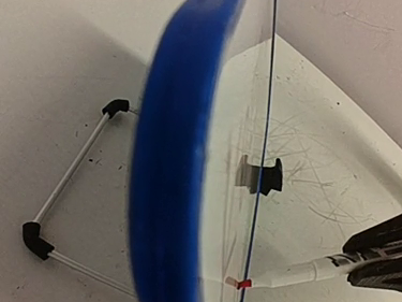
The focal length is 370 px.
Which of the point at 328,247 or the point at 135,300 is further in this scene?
the point at 328,247

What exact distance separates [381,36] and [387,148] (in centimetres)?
20.3

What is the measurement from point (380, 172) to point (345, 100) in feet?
0.534

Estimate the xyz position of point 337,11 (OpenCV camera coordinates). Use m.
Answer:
(0.249, -0.259, 0.610)

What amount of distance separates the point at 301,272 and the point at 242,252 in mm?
134

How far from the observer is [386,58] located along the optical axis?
59.8 centimetres

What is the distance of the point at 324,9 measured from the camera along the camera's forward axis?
0.620m

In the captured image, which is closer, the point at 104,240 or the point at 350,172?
the point at 104,240

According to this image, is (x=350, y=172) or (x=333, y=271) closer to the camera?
(x=333, y=271)

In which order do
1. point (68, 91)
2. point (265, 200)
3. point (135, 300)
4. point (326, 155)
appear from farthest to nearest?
point (326, 155)
point (265, 200)
point (68, 91)
point (135, 300)

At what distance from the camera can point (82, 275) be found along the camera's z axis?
21.3cm

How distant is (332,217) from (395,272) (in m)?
0.241

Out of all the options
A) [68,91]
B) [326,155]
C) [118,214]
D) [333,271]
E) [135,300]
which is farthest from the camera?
[326,155]

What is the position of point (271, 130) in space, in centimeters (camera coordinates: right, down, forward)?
(8.3, -2.4, 42.3)

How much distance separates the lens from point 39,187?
23.7 cm

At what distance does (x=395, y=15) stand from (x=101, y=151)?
0.563m

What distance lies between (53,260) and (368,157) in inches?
18.32

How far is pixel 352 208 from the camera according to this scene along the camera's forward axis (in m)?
0.406

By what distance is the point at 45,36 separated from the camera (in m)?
0.340

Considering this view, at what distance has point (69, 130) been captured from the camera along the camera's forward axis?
28.1 centimetres

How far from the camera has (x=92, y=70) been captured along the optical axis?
1.119 feet

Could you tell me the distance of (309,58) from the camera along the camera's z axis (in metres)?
0.669

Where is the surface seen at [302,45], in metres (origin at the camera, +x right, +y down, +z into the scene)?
(0.195, -0.203, 0.665)
